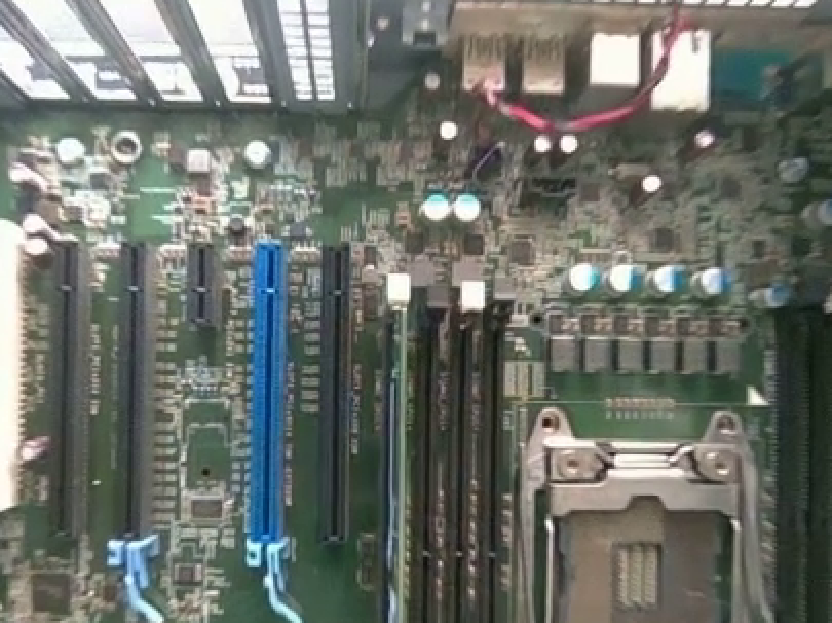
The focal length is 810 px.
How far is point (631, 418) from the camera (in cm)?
25.7
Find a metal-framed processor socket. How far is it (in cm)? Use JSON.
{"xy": [631, 578], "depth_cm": 25.3}
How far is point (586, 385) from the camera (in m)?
0.257
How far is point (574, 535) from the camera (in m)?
0.253
